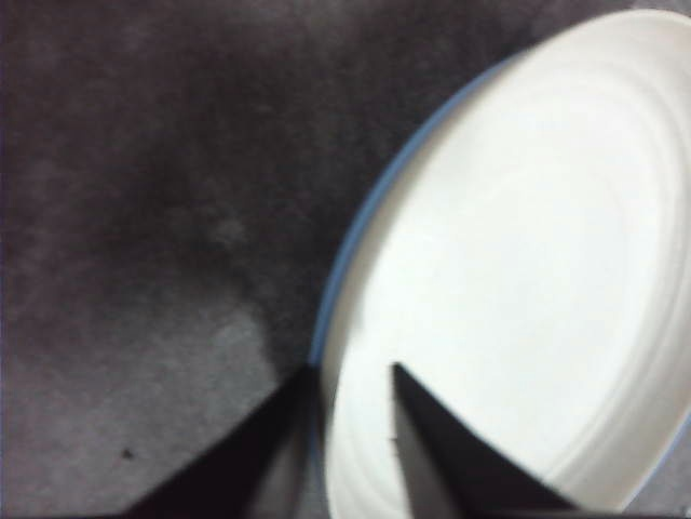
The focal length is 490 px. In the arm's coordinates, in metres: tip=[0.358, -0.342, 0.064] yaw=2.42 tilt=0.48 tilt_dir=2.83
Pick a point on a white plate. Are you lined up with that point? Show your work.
White plate: at (519, 269)
Where the gripper would land: (308, 336)
Error right in the picture ≈ 0.075 m
Error up in the picture ≈ 0.017 m
Picture right, in the arm's axes = (cos(yaw), sin(yaw)) = (cos(2.42), sin(2.42)) = (-0.751, 0.661)
Picture up, in the arm's axes = (-sin(yaw), cos(yaw)) = (-0.661, -0.751)
Move = error right × picture right + error up × picture up = 0.075 × (-0.751, 0.661) + 0.017 × (-0.661, -0.751) = (-0.068, 0.037) m
Target = tip + move = (0.358, -0.342) + (-0.068, 0.037) = (0.290, -0.305) m
Distance to move = √((-0.068)² + 0.037²) = 0.077 m
Lined up (within 0.02 m)? 0.077 ≥ 0.02, so no
